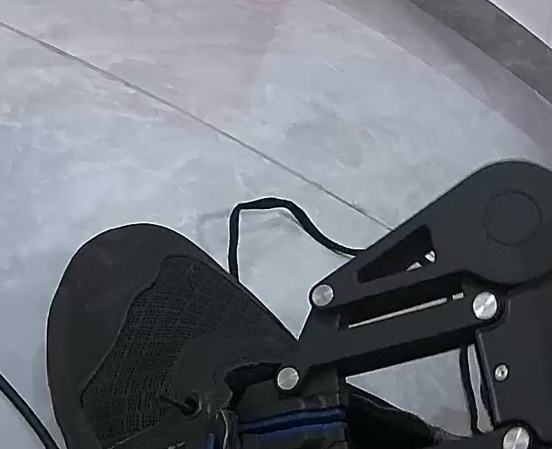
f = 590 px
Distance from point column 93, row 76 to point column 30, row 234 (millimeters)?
165 millimeters.
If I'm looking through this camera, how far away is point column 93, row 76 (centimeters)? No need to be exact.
40 centimeters.
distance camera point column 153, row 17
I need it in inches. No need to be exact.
20 inches.
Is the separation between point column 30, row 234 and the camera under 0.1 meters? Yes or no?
No.
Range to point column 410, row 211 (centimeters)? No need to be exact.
47 centimeters.
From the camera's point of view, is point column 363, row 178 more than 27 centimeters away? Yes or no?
Yes.
